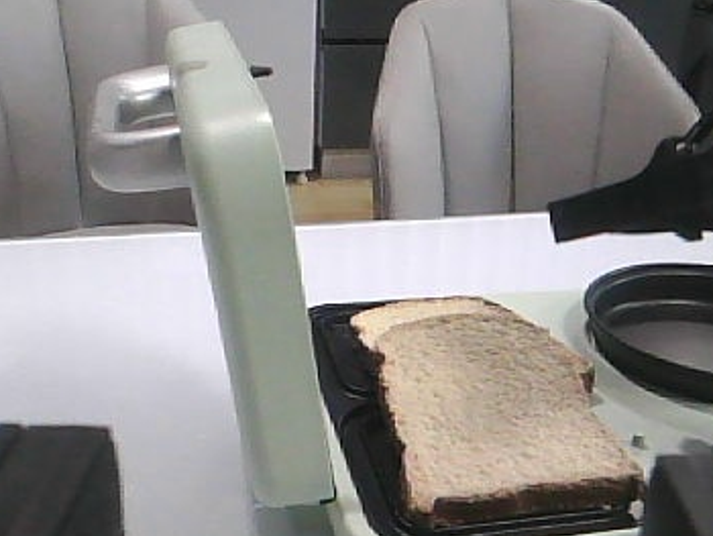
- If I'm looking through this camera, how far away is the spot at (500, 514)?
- 43.1 cm
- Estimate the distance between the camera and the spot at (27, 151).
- 164.0 cm
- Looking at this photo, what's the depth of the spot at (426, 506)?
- 42.2 cm
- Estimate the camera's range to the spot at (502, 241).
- 91.9 cm
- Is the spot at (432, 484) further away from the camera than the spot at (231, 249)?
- yes
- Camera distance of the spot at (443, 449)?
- 45.1 cm
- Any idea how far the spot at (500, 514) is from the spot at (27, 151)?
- 137.8 cm
